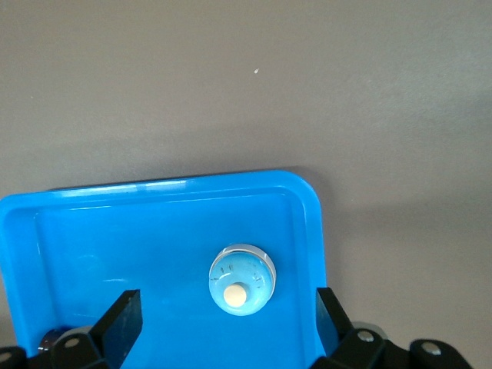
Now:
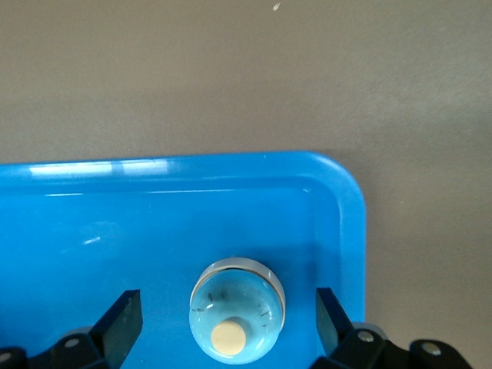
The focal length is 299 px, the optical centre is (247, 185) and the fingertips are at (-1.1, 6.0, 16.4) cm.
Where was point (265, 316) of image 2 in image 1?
[259, 280]
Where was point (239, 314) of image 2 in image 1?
[241, 280]
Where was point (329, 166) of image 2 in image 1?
[296, 179]
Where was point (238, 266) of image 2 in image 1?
[241, 249]
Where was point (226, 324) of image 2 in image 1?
[232, 286]
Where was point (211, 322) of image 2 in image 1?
[223, 286]
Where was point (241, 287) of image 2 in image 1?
[243, 263]
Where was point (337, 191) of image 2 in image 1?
[302, 196]
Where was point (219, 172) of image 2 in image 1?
[220, 187]
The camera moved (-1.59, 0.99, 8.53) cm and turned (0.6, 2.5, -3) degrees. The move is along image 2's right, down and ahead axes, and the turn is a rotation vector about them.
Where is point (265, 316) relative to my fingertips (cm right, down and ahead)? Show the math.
Match in image 1: (259, 280)
Lens distortion: small
Without the rotation = (259, 280) rotated by (-0.6, -2.5, 3) degrees = (241, 284)
Shift in y = 284 - 316 = -32 px
Pixels from centre = 284 - 185 = 99 px
Depth = (focal length × move down - pixels from centre × move ahead) / shift = (299 × 0.99 - 99 × 8.53) / (-32) = (296.01 - 844.47) / (-32) = -548.46 / (-32) = 17.1 cm
Right of the camera = (x - centre x) × depth / focal length = (265 - 247) × 17.1 / 299 = 1.0 cm
Down from the camera = (y - centre y) × depth / focal length = (316 - 185) × 17.1 / 299 = 7.5 cm
Offset = (right, down, depth) - fingertips = (1.0, 7.5, 17.1) - (-1.1, 6.0, 16.4) = (2.1, 1.5, 0.7) cm
Between the fingers? maybe
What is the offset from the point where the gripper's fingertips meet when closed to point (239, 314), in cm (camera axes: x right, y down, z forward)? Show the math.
Match in image 1: (241, 280)
Lens distortion: small
Without the rotation = (241, 280) rotated by (-0.6, -2.5, 3) degrees = (223, 283)
Shift in y = 283 - 314 = -31 px
Pixels from centre = 283 - 185 = 98 px
Depth = (focal length × move down - pixels from centre × move ahead) / shift = (299 × 0.99 - 98 × 8.53) / (-31) = (296.01 - 835.94) / (-31) = -539.93 / (-31) = 17.4 cm
Right of the camera = (x - centre x) × depth / focal length = (239 - 247) × 17.4 / 299 = -0.5 cm
Down from the camera = (y - centre y) × depth / focal length = (314 - 185) × 17.4 / 299 = 7.5 cm
Offset = (right, down, depth) - fingertips = (-0.5, 7.5, 17.4) - (-1.1, 6.0, 16.4) = (0.6, 1.5, 1.0) cm
Between the fingers? maybe
